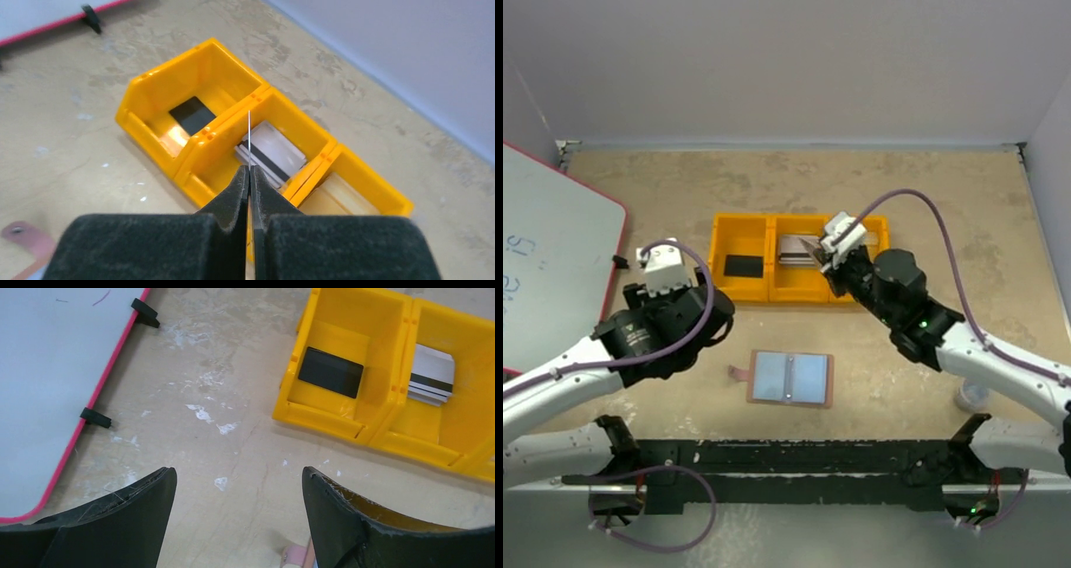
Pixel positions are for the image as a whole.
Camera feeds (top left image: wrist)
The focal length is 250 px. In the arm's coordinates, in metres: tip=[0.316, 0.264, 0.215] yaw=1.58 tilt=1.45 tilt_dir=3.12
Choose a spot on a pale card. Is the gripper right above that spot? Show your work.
Pale card: pixel (338, 201)
Spot straight below the gripper: (222, 238)
Offset right in the picture ≈ 0.151 m
Offset up in the picture ≈ 0.048 m
Picture right, in the arm's axes = (cos(yaw), sin(yaw)) = (cos(1.58), sin(1.58)) = (-0.009, 1.000)
Picture up, in the arm's axes = (-sin(yaw), cos(yaw)) = (-1.000, -0.009)
Move = offset right × picture right + offset up × picture up = 0.151 × (-0.009, 1.000) + 0.048 × (-1.000, -0.009) = (-0.049, 0.151) m
New position = tip + move = (0.316, 0.264) + (-0.049, 0.151) = (0.267, 0.415) m
Length of the move = √((-0.049)² + 0.151²) = 0.159 m
Lined up (within 0.02 m)? 0.159 ≥ 0.02, so no
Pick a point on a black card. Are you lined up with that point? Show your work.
Black card: pixel (193, 114)
Spot straight below the gripper: (222, 238)
Offset right in the picture ≈ -0.057 m
Offset up in the picture ≈ 0.184 m
Picture right, in the arm's axes = (cos(yaw), sin(yaw)) = (cos(1.58), sin(1.58)) = (-0.009, 1.000)
Picture up, in the arm's axes = (-sin(yaw), cos(yaw)) = (-1.000, -0.009)
Move = offset right × picture right + offset up × picture up = -0.057 × (-0.009, 1.000) + 0.184 × (-1.000, -0.009) = (-0.183, -0.059) m
New position = tip + move = (0.316, 0.264) + (-0.183, -0.059) = (0.133, 0.205) m
Length of the move = √((-0.183)² + (-0.059)²) = 0.192 m
Lined up (within 0.02 m)? 0.192 ≥ 0.02, so no
